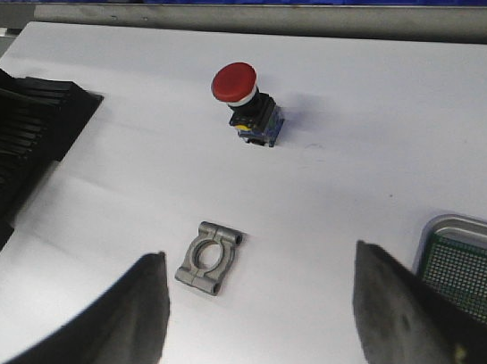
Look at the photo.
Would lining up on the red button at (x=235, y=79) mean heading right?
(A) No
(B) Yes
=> A
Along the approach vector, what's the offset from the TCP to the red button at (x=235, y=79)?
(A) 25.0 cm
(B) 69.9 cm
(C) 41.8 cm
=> A
